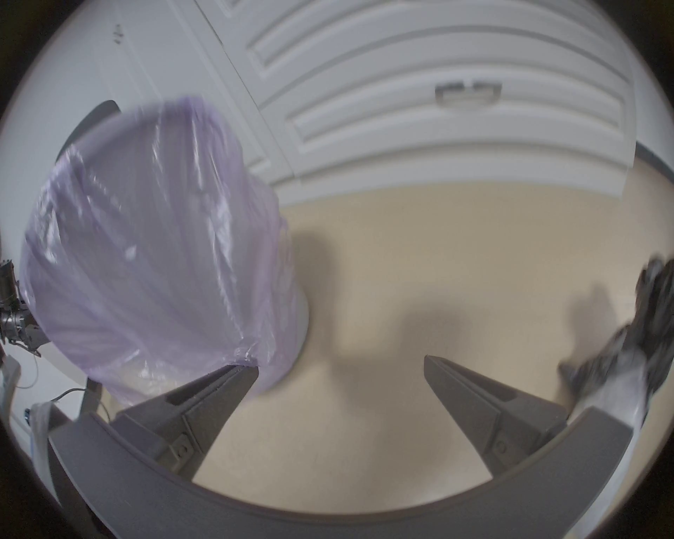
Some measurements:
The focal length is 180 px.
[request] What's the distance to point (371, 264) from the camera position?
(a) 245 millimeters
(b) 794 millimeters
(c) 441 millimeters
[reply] (a) 245 millimeters
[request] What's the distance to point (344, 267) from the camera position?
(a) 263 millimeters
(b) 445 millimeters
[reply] (a) 263 millimeters
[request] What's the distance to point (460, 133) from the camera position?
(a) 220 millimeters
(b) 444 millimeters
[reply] (a) 220 millimeters
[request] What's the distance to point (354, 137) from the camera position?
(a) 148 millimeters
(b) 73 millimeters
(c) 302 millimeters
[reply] (c) 302 millimeters
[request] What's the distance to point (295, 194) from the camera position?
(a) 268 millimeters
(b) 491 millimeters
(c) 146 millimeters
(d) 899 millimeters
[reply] (b) 491 millimeters
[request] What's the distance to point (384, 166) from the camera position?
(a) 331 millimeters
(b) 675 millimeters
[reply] (a) 331 millimeters
